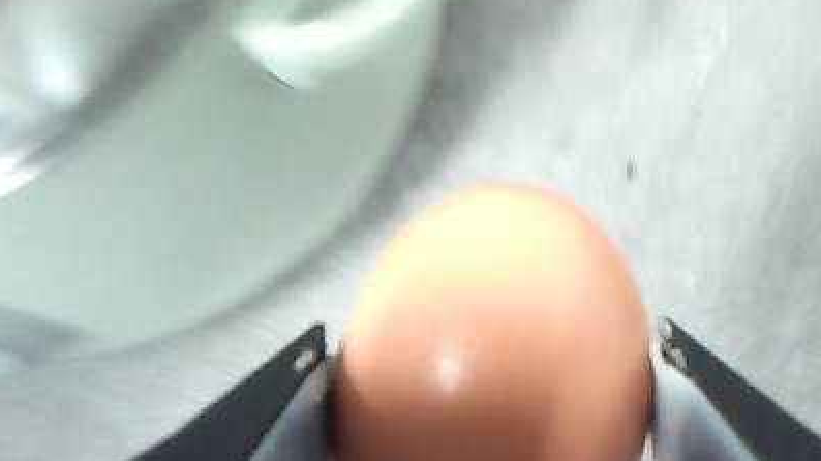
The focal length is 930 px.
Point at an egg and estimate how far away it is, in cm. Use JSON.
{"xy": [491, 379], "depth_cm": 10.6}
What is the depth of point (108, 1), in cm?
34.5
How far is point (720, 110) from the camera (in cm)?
31.2
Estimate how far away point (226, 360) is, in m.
0.315
